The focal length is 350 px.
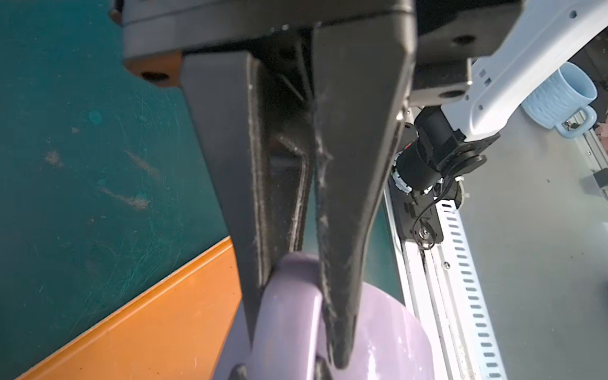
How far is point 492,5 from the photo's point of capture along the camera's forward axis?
0.082 m

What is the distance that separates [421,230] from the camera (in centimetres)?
51.2

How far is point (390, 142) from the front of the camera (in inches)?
3.24

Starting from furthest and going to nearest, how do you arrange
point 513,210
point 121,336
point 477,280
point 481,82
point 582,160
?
point 582,160
point 513,210
point 477,280
point 481,82
point 121,336

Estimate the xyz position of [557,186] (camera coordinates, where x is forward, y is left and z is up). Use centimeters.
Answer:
(69.4, -46.3, 0.8)

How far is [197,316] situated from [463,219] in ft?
1.369

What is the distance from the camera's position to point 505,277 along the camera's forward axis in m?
0.547

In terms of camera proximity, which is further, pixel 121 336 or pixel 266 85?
pixel 121 336

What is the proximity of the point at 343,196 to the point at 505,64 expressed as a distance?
1.115ft

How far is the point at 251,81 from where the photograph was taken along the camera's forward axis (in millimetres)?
86

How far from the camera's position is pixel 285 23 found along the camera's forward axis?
80 mm

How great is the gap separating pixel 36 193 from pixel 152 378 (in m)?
0.215

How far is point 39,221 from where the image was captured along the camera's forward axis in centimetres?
33.7

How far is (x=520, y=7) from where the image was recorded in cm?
8.2

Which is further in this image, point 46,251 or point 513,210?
point 513,210

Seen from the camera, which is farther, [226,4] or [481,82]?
[481,82]

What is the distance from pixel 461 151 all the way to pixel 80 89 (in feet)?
1.561

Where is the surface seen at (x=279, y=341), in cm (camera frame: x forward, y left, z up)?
(8.2, 0.6, -3.2)

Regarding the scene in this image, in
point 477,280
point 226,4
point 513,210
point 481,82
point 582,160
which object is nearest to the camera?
point 226,4

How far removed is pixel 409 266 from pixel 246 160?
43.9 centimetres

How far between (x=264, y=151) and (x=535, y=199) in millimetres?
694

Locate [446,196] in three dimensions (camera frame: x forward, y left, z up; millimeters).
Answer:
(542, -207, -8)

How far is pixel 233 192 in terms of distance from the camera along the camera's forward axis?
0.092 metres
